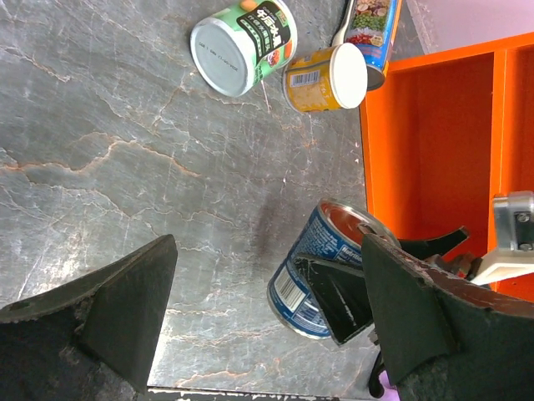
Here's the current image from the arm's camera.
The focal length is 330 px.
forward distance from the fingertips along the gripper's axis to the yellow white-lidded can @ (327, 79) ... 22.5 centimetres
jaw tips to the blue-labelled tin @ (371, 31) forward along the approach axis ... 35.2 centimetres
the yellow white-lidded can @ (327, 79) L-R distance from jaws ... Right: 6.1 centimetres
the blue-labelled tin @ (371, 31) side relative to gripper (left/right) ... Right
